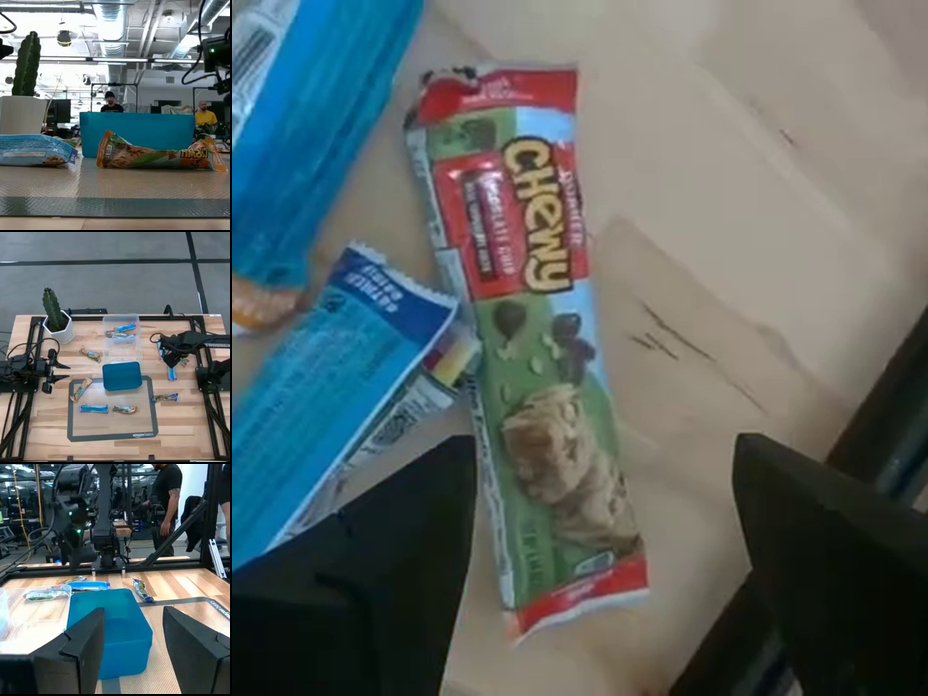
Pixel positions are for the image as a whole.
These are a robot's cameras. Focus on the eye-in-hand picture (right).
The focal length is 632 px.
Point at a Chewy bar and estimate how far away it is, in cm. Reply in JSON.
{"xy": [544, 331], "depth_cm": 14.7}
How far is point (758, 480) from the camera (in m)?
0.097
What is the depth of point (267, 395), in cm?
13.1
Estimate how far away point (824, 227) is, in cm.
18.7
